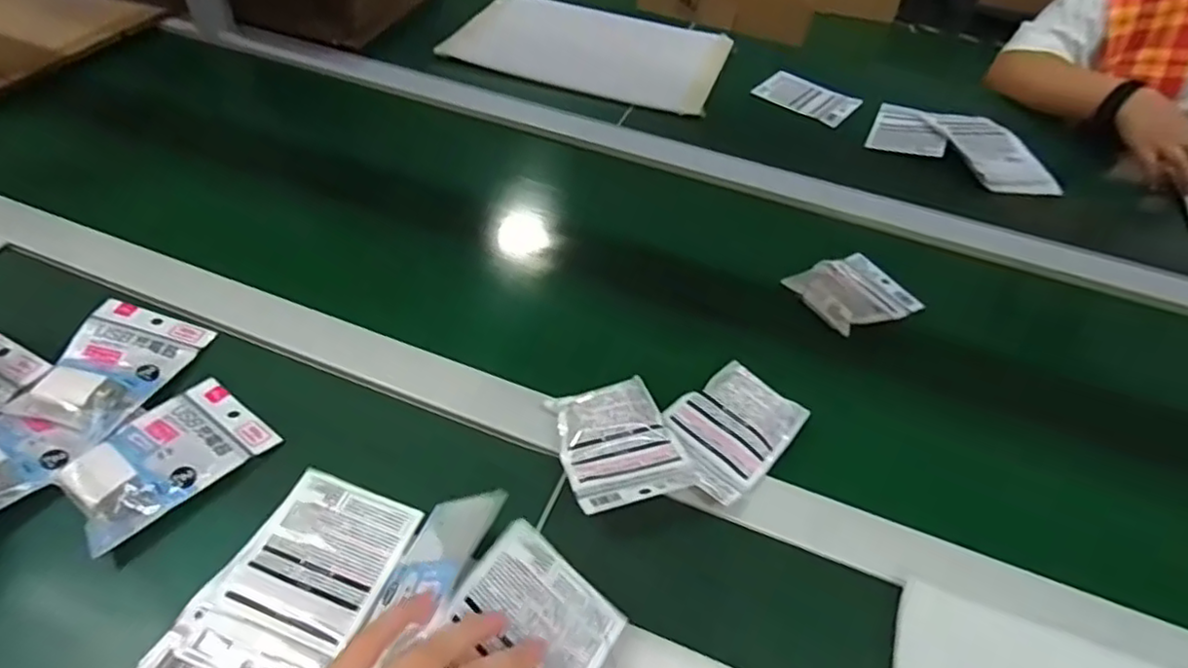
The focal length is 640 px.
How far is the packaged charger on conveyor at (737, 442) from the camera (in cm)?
55.0
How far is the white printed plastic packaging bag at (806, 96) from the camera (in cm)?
97.2
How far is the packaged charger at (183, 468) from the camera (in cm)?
49.5
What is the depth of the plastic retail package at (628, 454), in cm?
52.0
